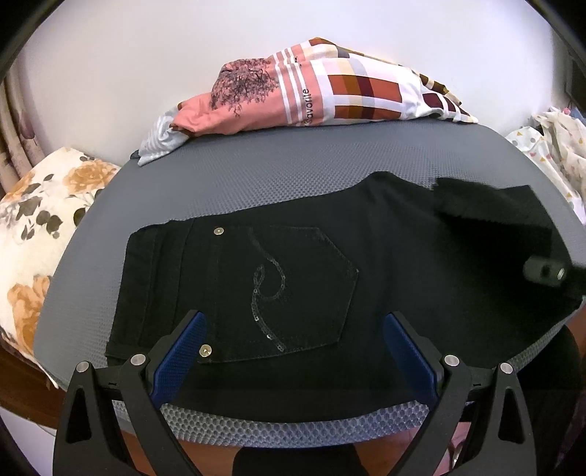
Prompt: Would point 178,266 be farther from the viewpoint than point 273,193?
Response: no

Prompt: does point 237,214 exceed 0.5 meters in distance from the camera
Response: no

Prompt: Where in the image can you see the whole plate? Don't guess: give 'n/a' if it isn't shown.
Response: n/a

